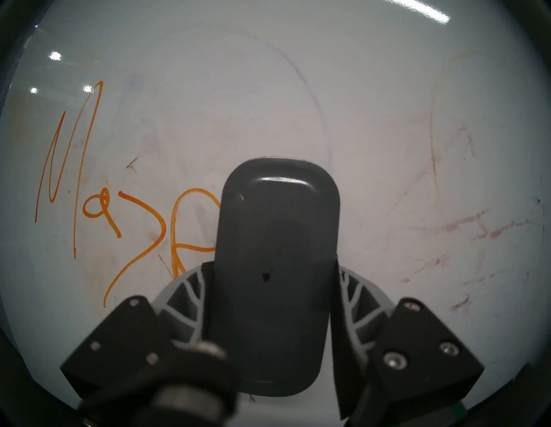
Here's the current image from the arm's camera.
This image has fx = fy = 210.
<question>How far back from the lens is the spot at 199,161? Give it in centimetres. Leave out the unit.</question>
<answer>13.8</answer>
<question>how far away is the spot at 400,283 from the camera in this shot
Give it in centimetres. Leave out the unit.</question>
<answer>13.7</answer>
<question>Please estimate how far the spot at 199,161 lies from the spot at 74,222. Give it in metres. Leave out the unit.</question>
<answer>0.123</answer>
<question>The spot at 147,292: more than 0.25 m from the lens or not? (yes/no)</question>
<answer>No</answer>
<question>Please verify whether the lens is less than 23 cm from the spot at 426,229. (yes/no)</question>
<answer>Yes</answer>
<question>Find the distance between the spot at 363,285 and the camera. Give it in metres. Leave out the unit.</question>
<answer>0.093</answer>
